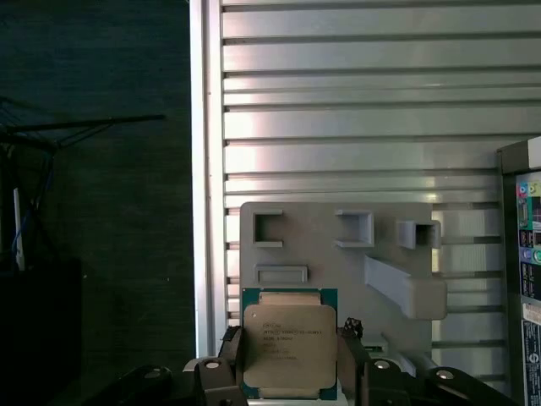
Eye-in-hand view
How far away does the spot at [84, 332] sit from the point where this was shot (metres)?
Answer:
1.22
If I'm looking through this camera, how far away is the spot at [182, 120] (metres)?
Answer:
1.23
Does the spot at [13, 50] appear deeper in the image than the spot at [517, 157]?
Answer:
Yes.
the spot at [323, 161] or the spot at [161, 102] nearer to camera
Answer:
spot at [323, 161]
